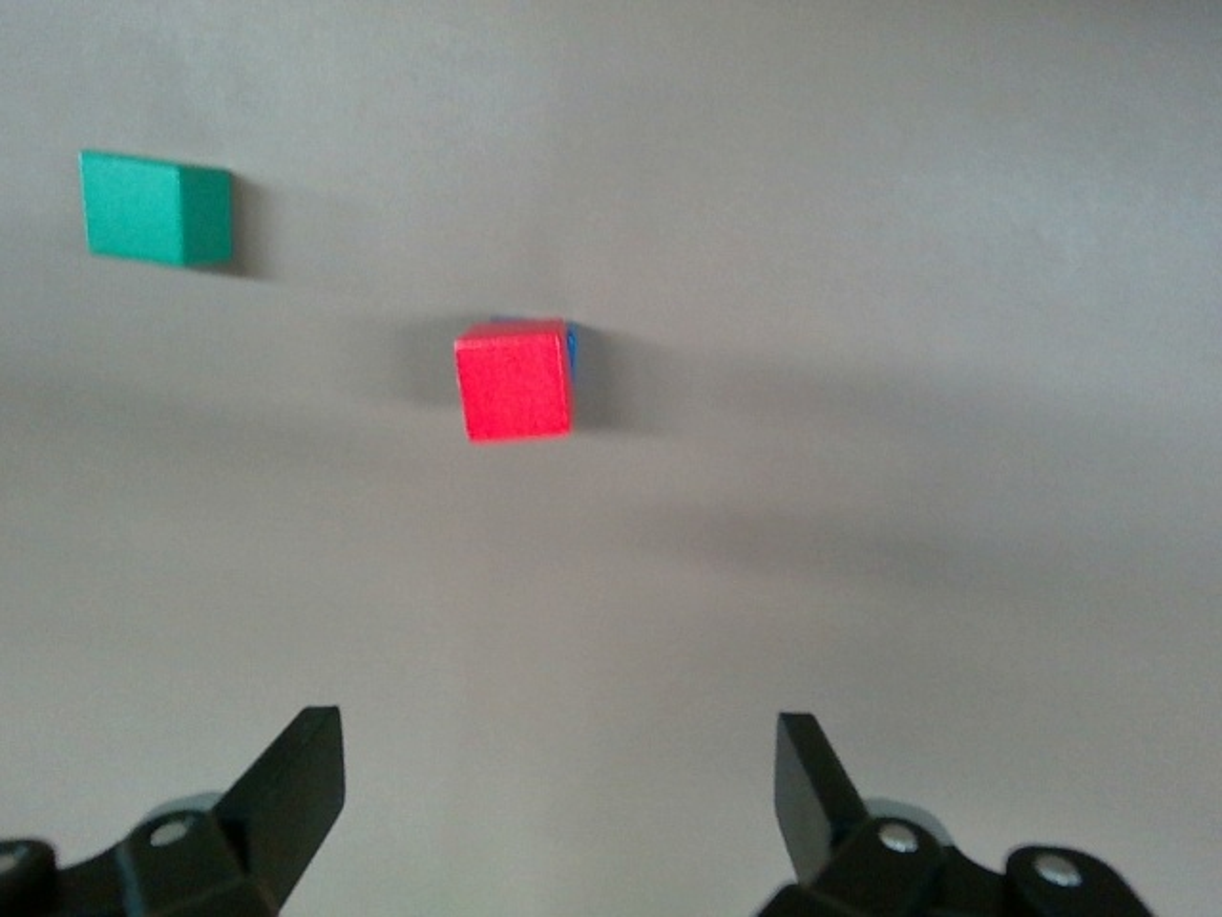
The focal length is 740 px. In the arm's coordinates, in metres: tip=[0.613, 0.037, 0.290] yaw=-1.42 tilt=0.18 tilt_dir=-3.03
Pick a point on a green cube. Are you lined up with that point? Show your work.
Green cube: pixel (149, 209)
Where the gripper would land: (596, 419)
Offset right in the image ≈ -0.218 m
Offset up in the image ≈ 0.120 m
Image right, in the arm's axes = (cos(yaw), sin(yaw)) = (cos(-1.42), sin(-1.42)) = (0.150, -0.989)
Image up, in the arm's axes = (-sin(yaw), cos(yaw)) = (0.989, 0.150)
Move = offset right * image right + offset up * image up = -0.218 * (0.150, -0.989) + 0.120 * (0.989, 0.150) = (0.086, 0.234) m
New position = tip + move = (0.613, 0.037) + (0.086, 0.234) = (0.699, 0.271) m
Distance to move = sqrt(0.086^2 + 0.234^2) = 0.249 m
Lined up (within 0.02 m)? 0.249 >= 0.02, so no
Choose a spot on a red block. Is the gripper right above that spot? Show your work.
Red block: pixel (516, 386)
Where the gripper would land: (596, 419)
Offset right in the image ≈ -0.036 m
Offset up in the image ≈ 0.035 m
Image right, in the arm's axes = (cos(yaw), sin(yaw)) = (cos(-1.42), sin(-1.42)) = (0.150, -0.989)
Image up, in the arm's axes = (-sin(yaw), cos(yaw)) = (0.989, 0.150)
Move = offset right * image right + offset up * image up = -0.036 * (0.150, -0.989) + 0.035 * (0.989, 0.150) = (0.029, 0.041) m
New position = tip + move = (0.613, 0.037) + (0.029, 0.041) = (0.642, 0.078) m
Distance to move = sqrt(0.029^2 + 0.041^2) = 0.050 m
Lined up (within 0.02 m)? 0.050 >= 0.02, so no
